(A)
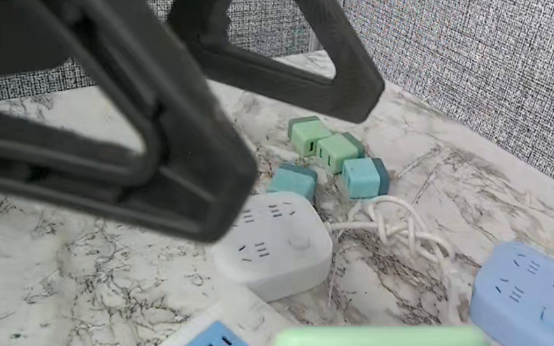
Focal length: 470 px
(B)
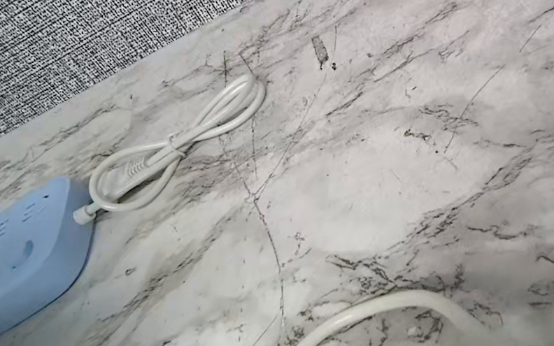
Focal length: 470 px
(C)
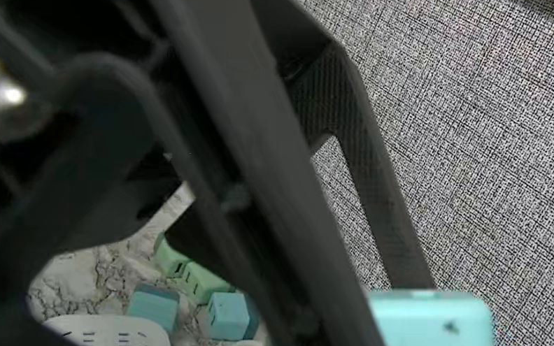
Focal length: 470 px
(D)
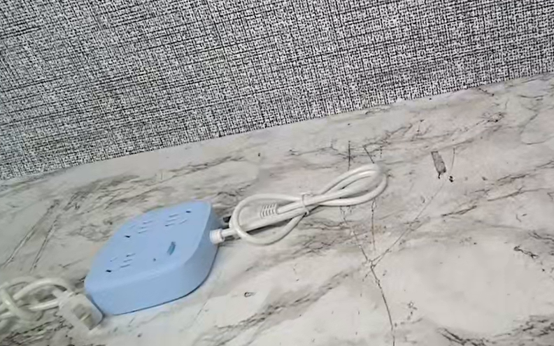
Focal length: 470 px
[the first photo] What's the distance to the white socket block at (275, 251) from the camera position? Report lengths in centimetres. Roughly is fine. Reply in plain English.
Somewhere near 42 cm.

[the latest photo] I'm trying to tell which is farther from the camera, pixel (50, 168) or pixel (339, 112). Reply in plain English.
It's pixel (50, 168).

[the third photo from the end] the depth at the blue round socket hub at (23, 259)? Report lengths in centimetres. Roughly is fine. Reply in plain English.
That's 39 cm.

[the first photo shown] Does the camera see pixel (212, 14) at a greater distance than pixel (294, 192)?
No

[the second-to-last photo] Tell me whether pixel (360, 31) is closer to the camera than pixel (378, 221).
No

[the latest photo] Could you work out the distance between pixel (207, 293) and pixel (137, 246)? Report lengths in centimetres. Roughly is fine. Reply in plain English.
It's about 8 cm.

